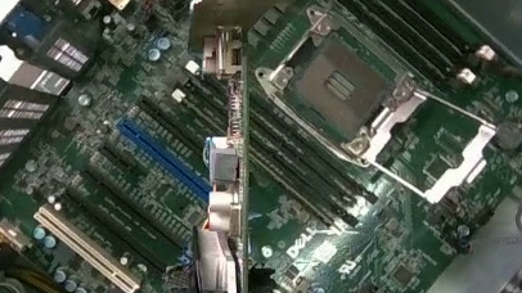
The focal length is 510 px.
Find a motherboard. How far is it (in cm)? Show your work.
Position in the image: (360, 216)
Endpoints: (93, 14), (431, 284)
Size in the image = sqrt((431 - 93)**2 + (284 - 14)**2) = 433 px
Real size ~ 30.1 cm
Depth = focal length * real size / size in the image = 510 * 30.1 / 433 = 35.5 cm
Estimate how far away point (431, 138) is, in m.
0.354
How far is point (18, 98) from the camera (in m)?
0.268
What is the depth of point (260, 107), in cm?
35.0
